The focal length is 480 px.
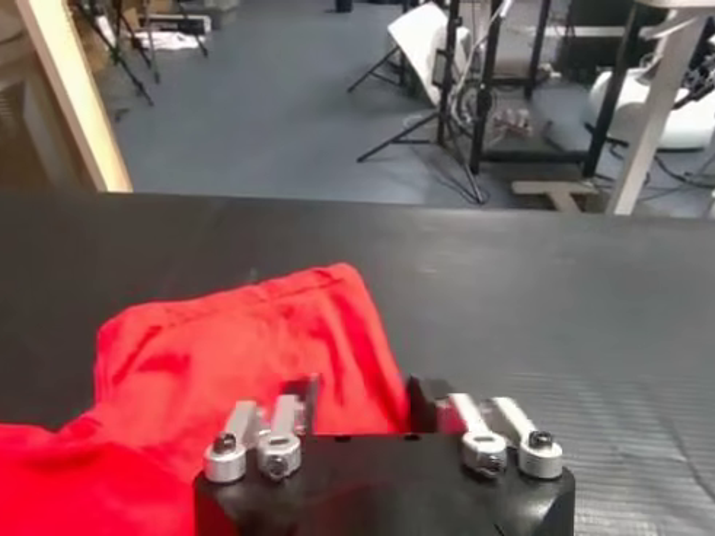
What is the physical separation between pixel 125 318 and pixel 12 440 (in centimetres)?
7.0

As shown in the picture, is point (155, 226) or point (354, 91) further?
point (354, 91)

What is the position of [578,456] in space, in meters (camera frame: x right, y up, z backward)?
(0.093, -0.079, -0.201)

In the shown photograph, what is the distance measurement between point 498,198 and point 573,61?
193.3cm

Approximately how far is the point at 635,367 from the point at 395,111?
272.2 cm

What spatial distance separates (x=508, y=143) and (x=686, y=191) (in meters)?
0.780

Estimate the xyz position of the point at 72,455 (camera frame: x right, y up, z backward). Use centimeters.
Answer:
(-11.9, -7.8, -19.3)

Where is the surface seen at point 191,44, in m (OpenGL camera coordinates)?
(-1.402, 1.883, -4.004)

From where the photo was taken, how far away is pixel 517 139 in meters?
2.416

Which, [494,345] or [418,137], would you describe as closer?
[494,345]

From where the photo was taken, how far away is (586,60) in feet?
10.643

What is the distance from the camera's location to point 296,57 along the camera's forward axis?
12.209 feet

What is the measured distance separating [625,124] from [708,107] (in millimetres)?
387

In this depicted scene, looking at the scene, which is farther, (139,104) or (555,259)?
(139,104)

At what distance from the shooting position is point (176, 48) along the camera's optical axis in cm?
394.6

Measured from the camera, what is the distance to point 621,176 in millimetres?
1405

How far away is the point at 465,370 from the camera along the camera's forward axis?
0.780 feet

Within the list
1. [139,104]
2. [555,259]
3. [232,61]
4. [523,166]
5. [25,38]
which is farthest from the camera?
[232,61]

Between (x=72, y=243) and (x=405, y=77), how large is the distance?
3.039 m

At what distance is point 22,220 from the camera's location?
0.349 meters

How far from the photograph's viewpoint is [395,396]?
0.236 metres

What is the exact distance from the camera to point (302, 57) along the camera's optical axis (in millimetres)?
3719

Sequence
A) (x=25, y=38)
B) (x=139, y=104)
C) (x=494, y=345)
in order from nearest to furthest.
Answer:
(x=494, y=345), (x=25, y=38), (x=139, y=104)
